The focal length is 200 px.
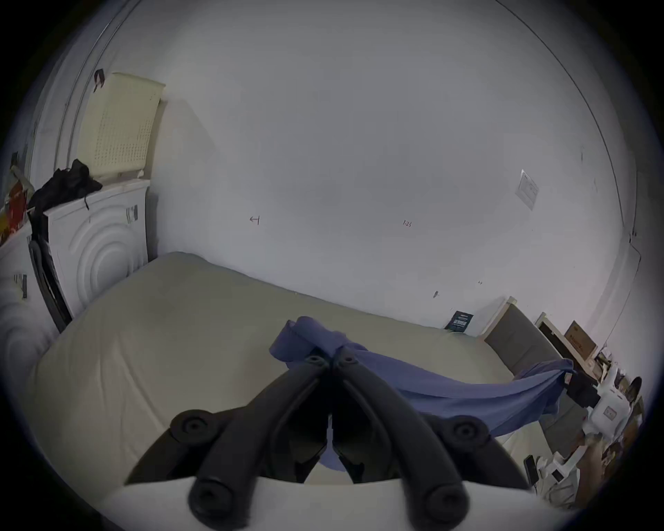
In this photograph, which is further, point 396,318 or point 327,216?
point 396,318

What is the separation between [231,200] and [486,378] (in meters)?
1.484

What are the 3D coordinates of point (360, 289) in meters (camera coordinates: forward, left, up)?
(0.942, -0.136, -0.113)

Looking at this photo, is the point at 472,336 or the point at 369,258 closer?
the point at 369,258

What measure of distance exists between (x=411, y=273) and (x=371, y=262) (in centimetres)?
21.5

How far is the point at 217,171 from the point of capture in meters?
0.708

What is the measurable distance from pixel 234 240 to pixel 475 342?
4.912 feet

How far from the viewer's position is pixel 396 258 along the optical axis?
34.54 inches

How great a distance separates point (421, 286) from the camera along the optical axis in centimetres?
94.0

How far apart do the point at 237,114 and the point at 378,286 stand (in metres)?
1.026

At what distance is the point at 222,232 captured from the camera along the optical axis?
0.826 m

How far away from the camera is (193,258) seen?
0.825 m

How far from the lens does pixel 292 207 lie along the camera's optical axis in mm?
784

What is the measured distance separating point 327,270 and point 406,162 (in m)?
0.591

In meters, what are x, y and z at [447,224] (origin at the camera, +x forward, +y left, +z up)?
(0.807, -0.538, 0.196)

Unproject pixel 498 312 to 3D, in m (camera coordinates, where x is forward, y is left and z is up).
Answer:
(0.997, -1.131, -0.314)

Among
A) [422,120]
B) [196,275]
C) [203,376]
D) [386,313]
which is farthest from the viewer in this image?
[386,313]

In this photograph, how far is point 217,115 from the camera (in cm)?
59.6

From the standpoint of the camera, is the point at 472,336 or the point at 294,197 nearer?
the point at 294,197

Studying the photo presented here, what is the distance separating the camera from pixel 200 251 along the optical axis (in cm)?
86.0

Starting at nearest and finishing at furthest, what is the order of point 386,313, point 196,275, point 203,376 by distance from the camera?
point 203,376, point 196,275, point 386,313

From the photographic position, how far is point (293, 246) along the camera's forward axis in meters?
0.853

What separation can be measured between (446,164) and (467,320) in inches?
37.81
